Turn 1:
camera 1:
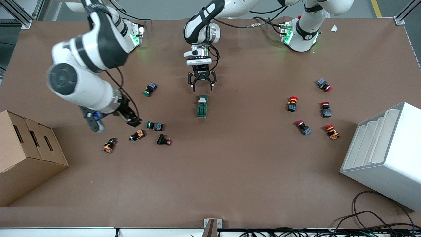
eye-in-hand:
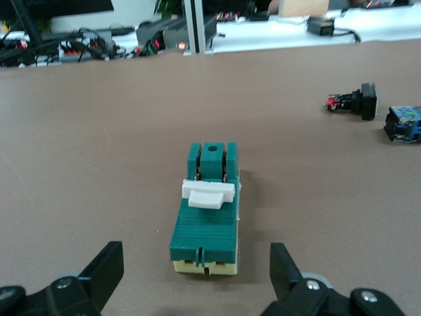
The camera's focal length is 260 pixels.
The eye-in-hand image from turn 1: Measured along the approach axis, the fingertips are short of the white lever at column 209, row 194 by 19 millimeters.
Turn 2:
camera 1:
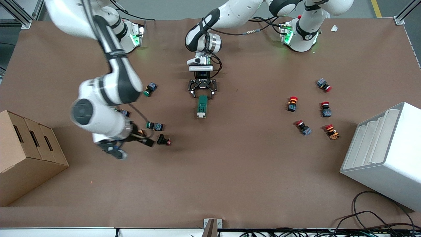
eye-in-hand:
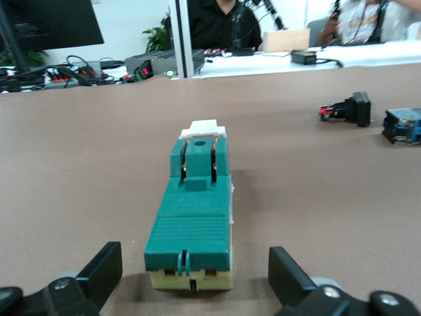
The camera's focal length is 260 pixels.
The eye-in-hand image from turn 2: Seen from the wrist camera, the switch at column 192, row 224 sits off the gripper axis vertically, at 29 millimeters up.
